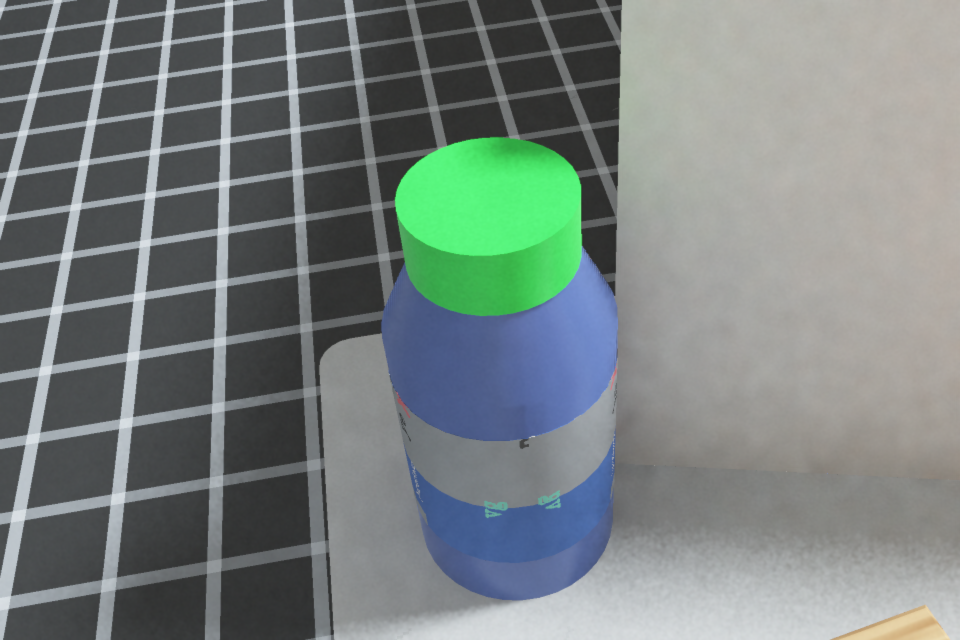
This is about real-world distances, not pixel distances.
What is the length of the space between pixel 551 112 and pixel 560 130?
0.42 inches

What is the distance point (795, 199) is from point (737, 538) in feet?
0.266

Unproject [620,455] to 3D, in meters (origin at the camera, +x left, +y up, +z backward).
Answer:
(-0.032, -0.031, -0.239)

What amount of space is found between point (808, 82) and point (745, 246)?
0.035 metres

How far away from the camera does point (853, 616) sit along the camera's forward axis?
211 millimetres

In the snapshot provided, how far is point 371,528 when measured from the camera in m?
0.234

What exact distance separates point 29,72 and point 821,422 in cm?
31.2

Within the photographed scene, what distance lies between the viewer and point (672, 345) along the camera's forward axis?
0.211 m

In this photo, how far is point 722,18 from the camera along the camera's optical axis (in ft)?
0.520

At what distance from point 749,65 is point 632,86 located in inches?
0.73

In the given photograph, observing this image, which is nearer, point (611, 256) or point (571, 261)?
point (571, 261)

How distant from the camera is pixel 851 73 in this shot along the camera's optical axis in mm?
163

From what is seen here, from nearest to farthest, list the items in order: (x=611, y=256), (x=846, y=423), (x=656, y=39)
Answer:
(x=656, y=39) → (x=846, y=423) → (x=611, y=256)

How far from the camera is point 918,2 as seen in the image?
0.153 metres

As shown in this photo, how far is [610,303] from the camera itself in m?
0.185

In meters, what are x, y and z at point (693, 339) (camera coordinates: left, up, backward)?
(-0.043, -0.004, -0.209)

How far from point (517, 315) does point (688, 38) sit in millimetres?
51

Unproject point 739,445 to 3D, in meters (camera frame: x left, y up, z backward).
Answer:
(-0.058, -0.028, -0.232)

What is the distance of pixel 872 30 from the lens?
0.157 m

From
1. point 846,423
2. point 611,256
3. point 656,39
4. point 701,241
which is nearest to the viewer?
point 656,39

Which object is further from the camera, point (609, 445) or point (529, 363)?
point (609, 445)

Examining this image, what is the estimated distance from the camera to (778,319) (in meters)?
0.203

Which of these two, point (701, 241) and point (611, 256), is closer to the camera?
point (701, 241)
